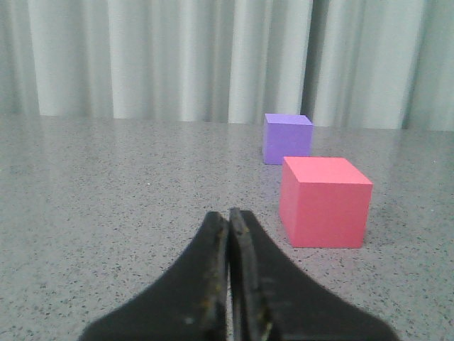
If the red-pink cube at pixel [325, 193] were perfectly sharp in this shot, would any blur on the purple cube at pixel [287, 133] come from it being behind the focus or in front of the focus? behind the focus
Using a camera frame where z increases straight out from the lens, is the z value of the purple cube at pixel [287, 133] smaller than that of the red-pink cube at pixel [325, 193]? no
